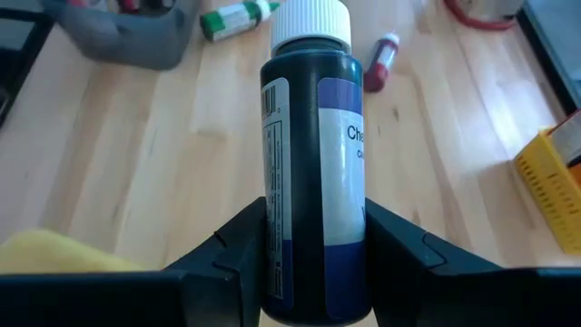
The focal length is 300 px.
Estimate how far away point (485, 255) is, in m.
0.319
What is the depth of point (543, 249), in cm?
33.2
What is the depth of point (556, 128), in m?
0.331
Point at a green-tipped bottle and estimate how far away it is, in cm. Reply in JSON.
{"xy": [234, 18], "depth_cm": 38.7}
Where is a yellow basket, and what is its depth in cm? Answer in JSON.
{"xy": [549, 181], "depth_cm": 33.6}
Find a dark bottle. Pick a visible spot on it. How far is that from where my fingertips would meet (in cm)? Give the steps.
Where the fingertips would meet: pixel (317, 211), depth ≈ 10.9 cm
Dark bottle: pixel (311, 75), depth ≈ 8.1 cm
Forward = object depth − fingertip depth = 8.1 − 10.9 = -2.8 cm
Right of the fingertips ≈ -0.4 cm
Down from the fingertips ≈ -4.2 cm
Total distance = √(forward² + right² + down²) = √((-2.8)² + (-0.4)² + (-4.2)²) = 5.1 cm
